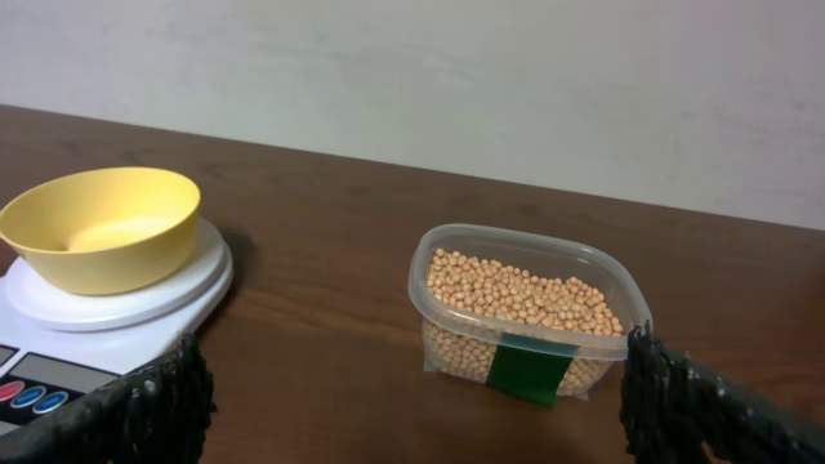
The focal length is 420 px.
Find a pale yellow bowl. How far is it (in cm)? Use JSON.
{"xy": [98, 226], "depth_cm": 31.5}
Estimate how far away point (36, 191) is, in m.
0.29
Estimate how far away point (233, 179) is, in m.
0.53
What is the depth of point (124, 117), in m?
0.63
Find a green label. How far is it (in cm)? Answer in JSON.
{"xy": [529, 371], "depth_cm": 26.5}
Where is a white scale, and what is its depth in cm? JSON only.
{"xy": [79, 339], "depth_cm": 25.8}
